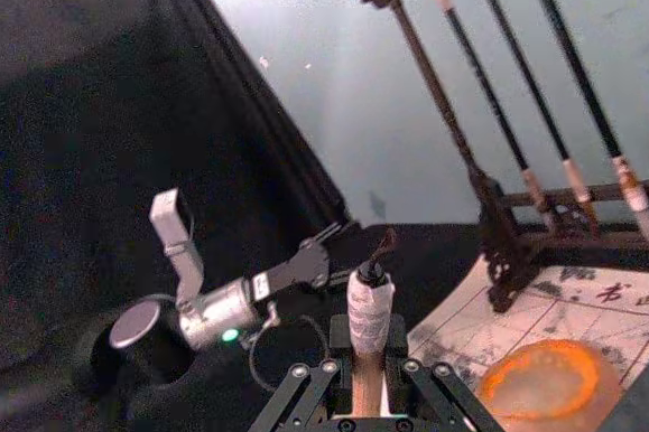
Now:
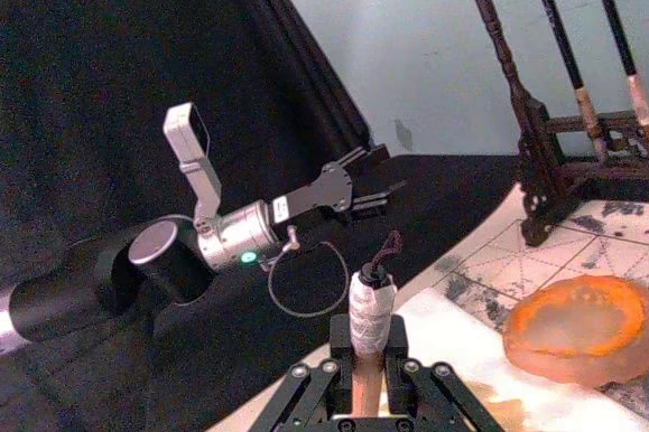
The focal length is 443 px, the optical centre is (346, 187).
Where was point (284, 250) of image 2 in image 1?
[264, 326]
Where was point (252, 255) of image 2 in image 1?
[234, 332]
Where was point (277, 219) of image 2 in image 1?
[257, 296]
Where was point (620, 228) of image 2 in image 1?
[576, 293]
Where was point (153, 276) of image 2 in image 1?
[133, 359]
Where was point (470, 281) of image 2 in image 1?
[443, 349]
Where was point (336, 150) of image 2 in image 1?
[314, 225]
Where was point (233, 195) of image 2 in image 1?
[215, 273]
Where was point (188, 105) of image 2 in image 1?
[175, 192]
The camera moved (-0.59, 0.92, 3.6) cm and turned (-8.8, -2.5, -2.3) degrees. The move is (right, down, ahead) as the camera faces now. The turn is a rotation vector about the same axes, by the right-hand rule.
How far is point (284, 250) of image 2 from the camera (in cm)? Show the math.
Match in image 1: (264, 326)
Lens distortion: small
With the camera's turn undone = (264, 326) rotated by (8.8, 2.5, 2.3) degrees = (282, 251)
Shift in x = 282 - 284 = -2 px, too small to triangulate
Depth by eye ≈ 46.2 cm
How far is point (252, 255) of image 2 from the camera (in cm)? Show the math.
Match in image 1: (234, 332)
Lens distortion: small
With the camera's turn undone = (234, 332) rotated by (8.8, 2.5, 2.3) degrees = (254, 255)
Shift in x = 254 - 252 = 2 px, too small to triangulate
Depth by eye ≈ 47.4 cm
